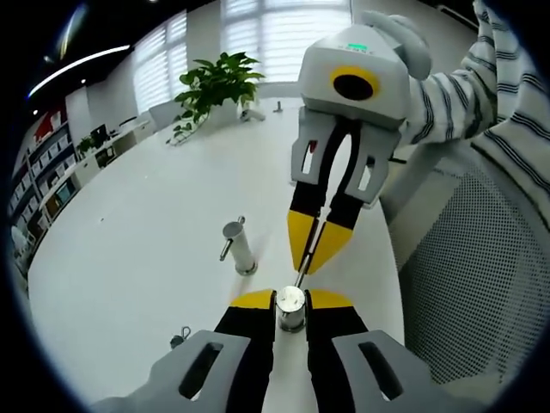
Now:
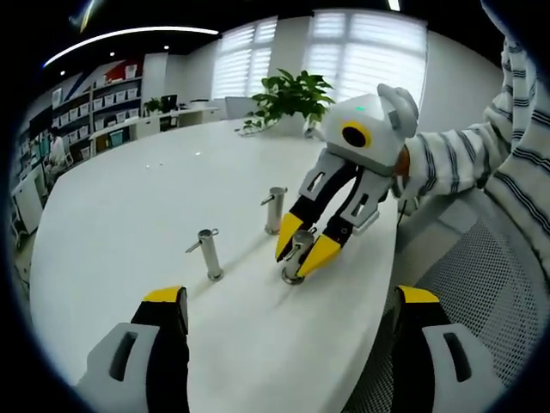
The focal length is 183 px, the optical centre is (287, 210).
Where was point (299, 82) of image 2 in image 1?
[220, 66]
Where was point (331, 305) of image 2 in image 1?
hidden
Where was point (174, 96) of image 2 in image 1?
[103, 126]
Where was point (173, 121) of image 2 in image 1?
[109, 152]
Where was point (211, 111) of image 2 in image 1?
[142, 127]
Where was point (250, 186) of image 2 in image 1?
[199, 211]
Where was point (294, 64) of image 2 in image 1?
[212, 51]
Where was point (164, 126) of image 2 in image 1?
[102, 160]
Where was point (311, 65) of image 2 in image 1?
[230, 47]
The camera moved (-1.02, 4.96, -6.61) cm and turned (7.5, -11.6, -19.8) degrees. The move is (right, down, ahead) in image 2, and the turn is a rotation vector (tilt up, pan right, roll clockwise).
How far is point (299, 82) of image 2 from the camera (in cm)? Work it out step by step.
Match in image 1: (220, 66)
Lens distortion: too large to triangulate
Depth by eye ≈ 77.0 cm
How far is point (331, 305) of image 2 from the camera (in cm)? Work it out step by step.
Match in image 1: hidden, so can't triangulate
Depth by eye ≈ 17.5 cm
